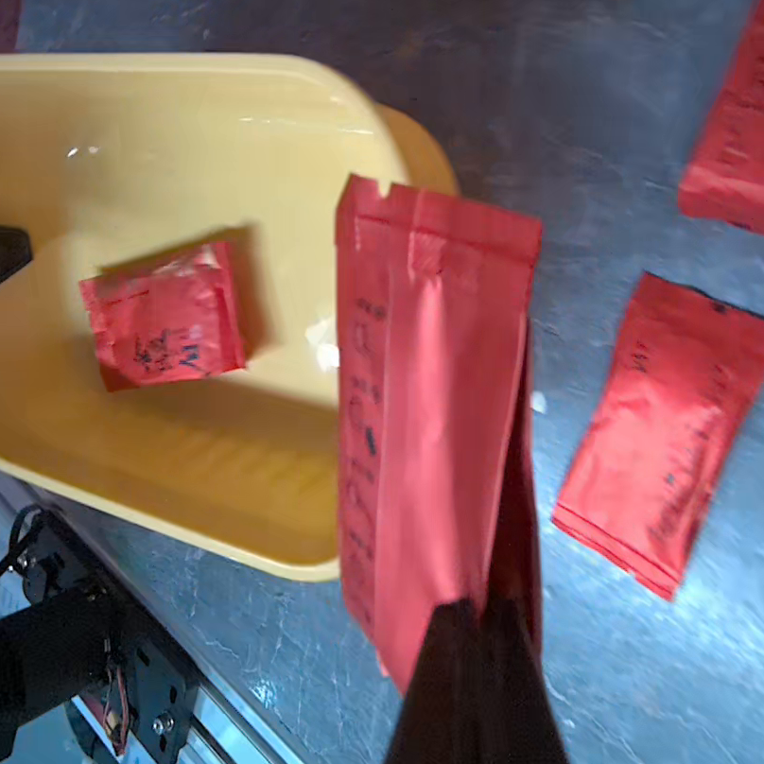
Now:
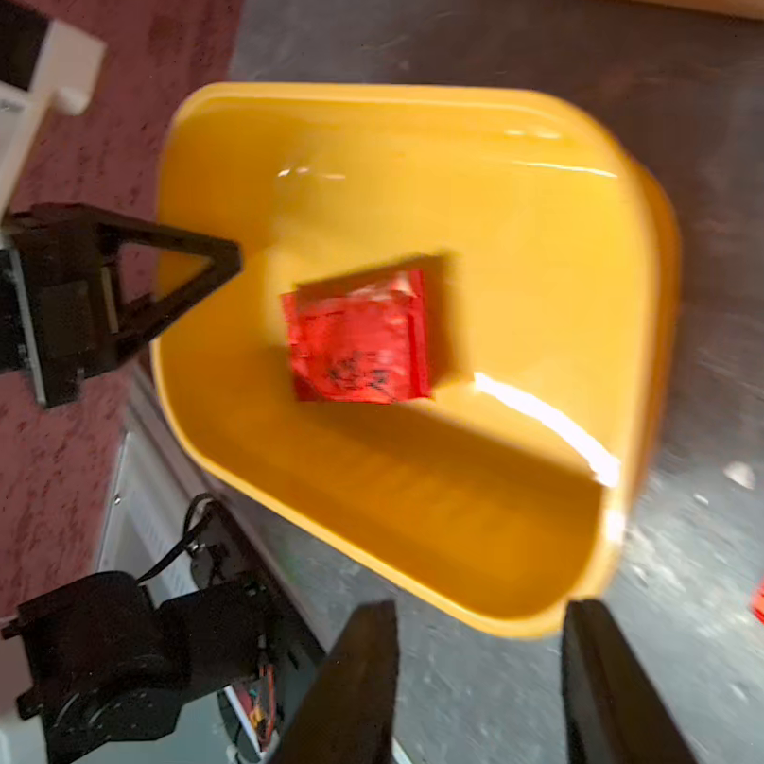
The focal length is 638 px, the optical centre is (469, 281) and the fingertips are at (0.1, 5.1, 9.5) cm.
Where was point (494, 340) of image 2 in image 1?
[303, 305]
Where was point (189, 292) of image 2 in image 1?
out of view
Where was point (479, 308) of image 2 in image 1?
[285, 275]
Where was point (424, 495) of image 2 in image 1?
[247, 466]
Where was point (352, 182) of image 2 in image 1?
[147, 157]
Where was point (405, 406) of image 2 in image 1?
[221, 379]
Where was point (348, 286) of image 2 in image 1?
[152, 265]
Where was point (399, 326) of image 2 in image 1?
[208, 300]
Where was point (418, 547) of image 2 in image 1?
[249, 518]
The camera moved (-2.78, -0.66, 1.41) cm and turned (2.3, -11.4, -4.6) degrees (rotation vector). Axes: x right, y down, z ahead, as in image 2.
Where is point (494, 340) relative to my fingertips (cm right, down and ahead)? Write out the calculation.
In image 1: (303, 305)
Lens distortion: small
Corrected for the turn = (303, 305) rotated by (-2.3, 11.4, 4.6) degrees = (431, 322)
Parallax in x = 431 - 494 = -63 px
Pixels from centre = 431 - 469 = -38 px
Depth = (focal length × move right - pixels from centre × move ahead) / parallax = (638 × (-2.78) - (-38) × 1.41) / (-63) = (-1773.64 - (-53.58)) / (-63) = -1720.06 / (-63) = 27.3 cm
Right of the camera = (x - centre x) × depth / focal length = (494 - 469) × 27.3 / 638 = 1.1 cm
Down from the camera = (y - centre y) × depth / focal length = (340 - 281) × 27.3 / 638 = 2.5 cm
From the fingertips = (right, down, depth) - fingertips = (1.1, 2.5, 27.3) - (0.1, 5.1, 9.5) = (1.0, -2.6, 17.8) cm
If I closed now, would that point be between the fingertips? no
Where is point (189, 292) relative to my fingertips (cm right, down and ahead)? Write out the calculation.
In image 1: out of view, so can't triangulate
Estimated depth ≈ 31.1 cm
Right of the camera = (x - centre x) × depth / focal length = (189 - 469) × 31.1 / 638 = -13.6 cm
Down from the camera = (y - centre y) × depth / focal length = (292 - 281) × 31.1 / 638 = 0.5 cm
From the fingertips = (right, down, depth) - fingertips = (-13.6, 0.5, 31.1) - (0.1, 5.1, 9.5) = (-13.7, -4.6, 21.6) cm
If I closed now, would that point be between the fingertips? no
